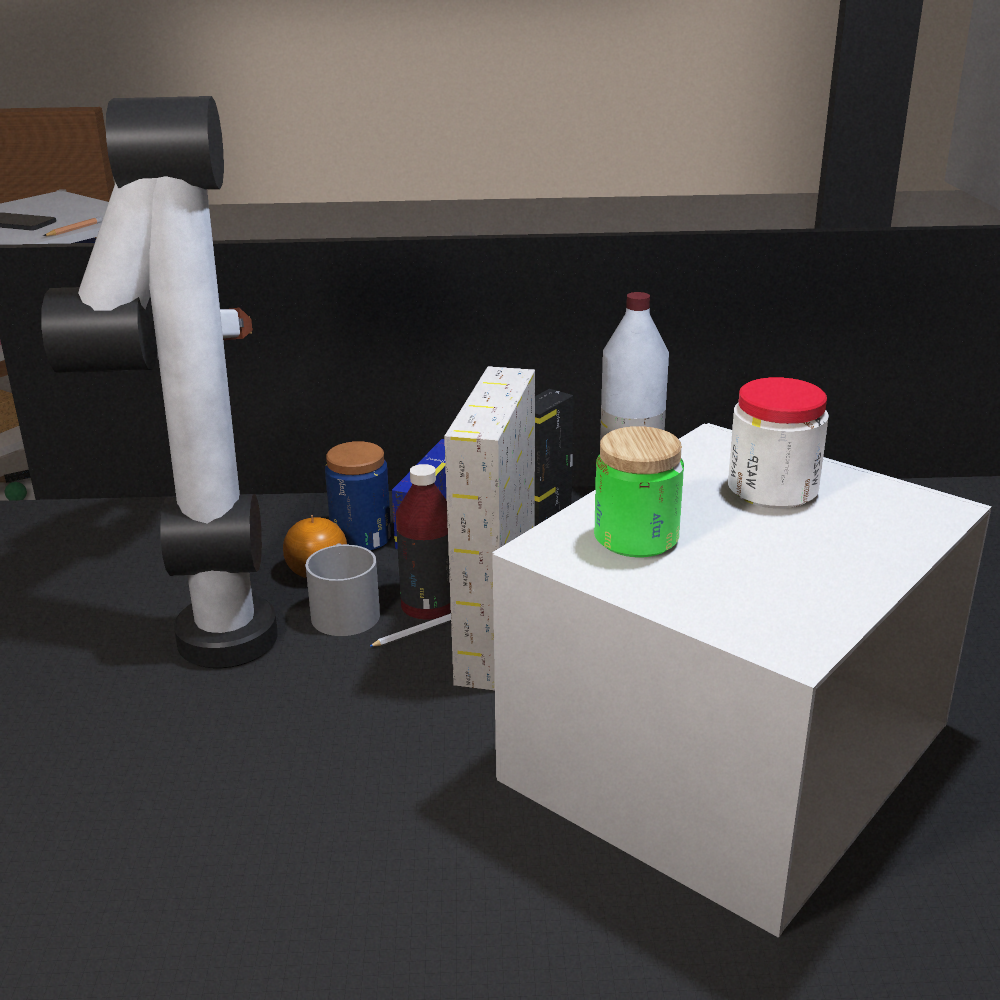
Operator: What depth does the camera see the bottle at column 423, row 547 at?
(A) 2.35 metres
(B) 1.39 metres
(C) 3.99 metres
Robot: (B)
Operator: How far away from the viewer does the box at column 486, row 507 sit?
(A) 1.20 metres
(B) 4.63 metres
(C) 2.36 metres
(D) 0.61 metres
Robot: (A)
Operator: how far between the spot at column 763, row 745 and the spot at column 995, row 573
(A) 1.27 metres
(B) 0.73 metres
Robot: (B)
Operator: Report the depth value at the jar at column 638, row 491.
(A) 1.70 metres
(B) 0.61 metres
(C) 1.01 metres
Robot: (C)
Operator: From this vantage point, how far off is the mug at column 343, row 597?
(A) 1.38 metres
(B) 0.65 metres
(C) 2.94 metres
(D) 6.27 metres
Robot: (A)
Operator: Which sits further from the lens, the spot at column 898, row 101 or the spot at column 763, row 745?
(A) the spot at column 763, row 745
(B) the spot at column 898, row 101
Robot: (B)
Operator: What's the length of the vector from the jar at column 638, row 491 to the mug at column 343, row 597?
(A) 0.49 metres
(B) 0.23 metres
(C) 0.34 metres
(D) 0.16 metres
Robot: (A)
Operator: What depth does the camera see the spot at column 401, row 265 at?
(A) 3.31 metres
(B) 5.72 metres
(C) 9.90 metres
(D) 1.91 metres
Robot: (D)
